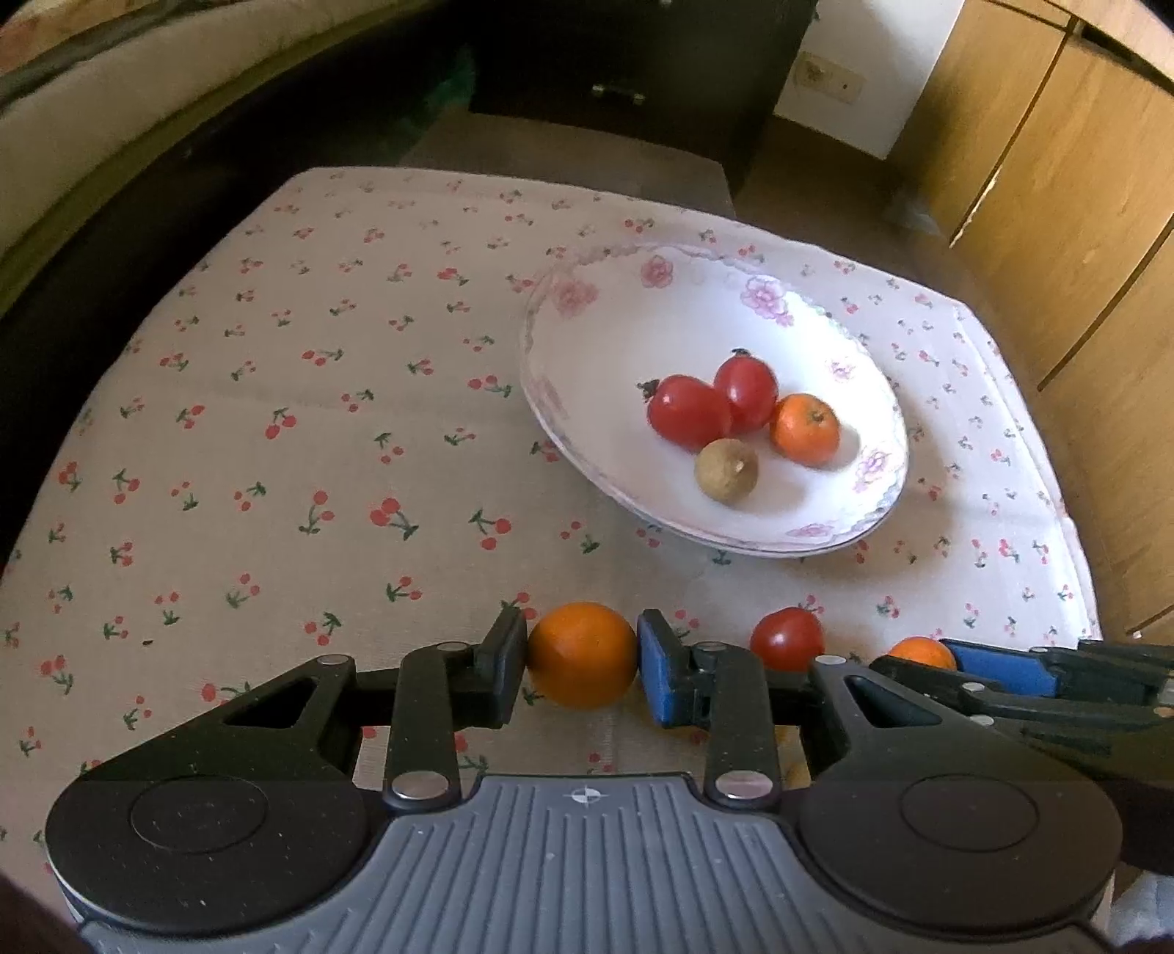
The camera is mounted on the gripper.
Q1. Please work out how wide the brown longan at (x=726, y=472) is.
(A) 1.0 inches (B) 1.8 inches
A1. (A)

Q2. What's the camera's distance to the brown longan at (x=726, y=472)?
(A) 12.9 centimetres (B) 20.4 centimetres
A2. (B)

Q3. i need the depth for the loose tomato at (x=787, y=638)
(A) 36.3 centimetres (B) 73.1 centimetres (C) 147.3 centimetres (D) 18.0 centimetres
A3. (D)

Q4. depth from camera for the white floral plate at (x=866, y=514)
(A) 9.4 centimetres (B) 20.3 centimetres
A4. (B)

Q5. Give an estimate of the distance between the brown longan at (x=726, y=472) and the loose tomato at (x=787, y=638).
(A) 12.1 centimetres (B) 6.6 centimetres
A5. (B)

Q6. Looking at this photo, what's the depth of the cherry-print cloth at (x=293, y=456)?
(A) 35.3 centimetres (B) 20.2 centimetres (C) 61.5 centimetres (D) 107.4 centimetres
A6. (B)

